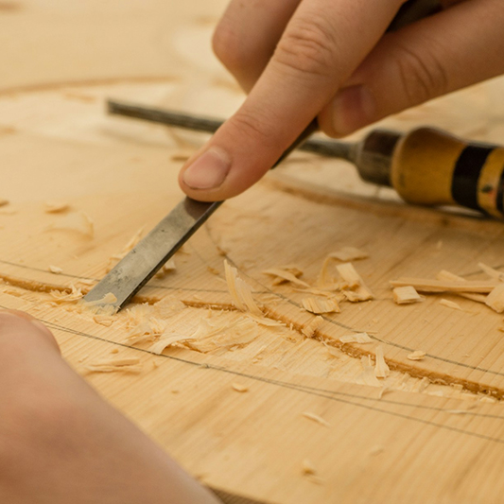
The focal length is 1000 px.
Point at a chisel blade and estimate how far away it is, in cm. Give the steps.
Location: (162, 244)
Edges: (88, 301), (317, 119)
Size in the image = √((317 - 88)² + (301 - 119)²) = 293 px
Physical size ≈ 8.5 cm
Distance = focal length · physical size / size in the image = 1000 · 8.5 / 293 = 29.0 cm
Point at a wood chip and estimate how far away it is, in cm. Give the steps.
Location: (445, 285)
Edges: (390, 283), (496, 286)
Size in the image = √((496 - 390)² + (286 - 283)²) = 106 px
Physical size ≈ 3.2 cm
Distance = focal length · physical size / size in the image = 1000 · 3.2 / 106 = 30.2 cm
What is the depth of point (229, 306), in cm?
28.8
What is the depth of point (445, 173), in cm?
32.9
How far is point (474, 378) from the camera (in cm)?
26.2
